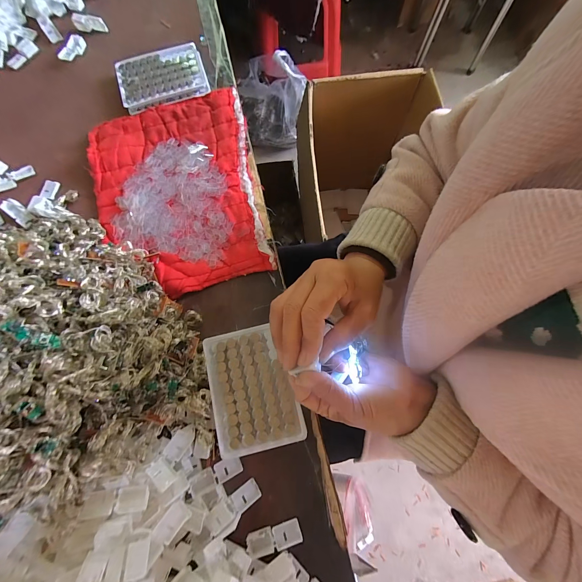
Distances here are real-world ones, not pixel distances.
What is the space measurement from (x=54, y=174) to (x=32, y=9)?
1.150 feet

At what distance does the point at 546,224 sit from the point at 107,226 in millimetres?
454

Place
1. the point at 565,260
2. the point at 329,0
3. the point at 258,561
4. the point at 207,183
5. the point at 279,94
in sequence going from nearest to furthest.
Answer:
1. the point at 565,260
2. the point at 258,561
3. the point at 207,183
4. the point at 329,0
5. the point at 279,94

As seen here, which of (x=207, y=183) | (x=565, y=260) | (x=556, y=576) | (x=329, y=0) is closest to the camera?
(x=565, y=260)

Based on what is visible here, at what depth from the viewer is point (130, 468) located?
26.0 centimetres

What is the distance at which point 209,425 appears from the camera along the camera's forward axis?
0.310 m

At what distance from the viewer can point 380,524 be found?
0.915m

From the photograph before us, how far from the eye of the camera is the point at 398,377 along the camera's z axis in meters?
0.251

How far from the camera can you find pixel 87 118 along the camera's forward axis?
42.4cm

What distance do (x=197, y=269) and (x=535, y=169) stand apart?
13.06 inches

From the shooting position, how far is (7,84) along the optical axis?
1.483ft

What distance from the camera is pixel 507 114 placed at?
0.169m

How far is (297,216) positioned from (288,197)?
84 millimetres

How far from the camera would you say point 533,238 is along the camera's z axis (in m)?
0.151

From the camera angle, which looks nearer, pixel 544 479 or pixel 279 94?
pixel 544 479

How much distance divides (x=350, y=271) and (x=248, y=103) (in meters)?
1.287

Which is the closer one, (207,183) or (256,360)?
(256,360)

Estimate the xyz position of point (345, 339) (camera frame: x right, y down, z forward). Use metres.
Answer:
(0.048, 0.042, 0.236)

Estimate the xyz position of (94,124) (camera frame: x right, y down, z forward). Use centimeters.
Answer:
(-30.8, -26.0, 42.2)

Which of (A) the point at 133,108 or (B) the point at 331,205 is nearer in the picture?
(A) the point at 133,108

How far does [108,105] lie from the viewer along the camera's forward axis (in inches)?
16.61

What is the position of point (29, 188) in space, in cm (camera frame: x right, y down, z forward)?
(-38.3, -15.0, 39.5)

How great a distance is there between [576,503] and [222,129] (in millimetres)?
520
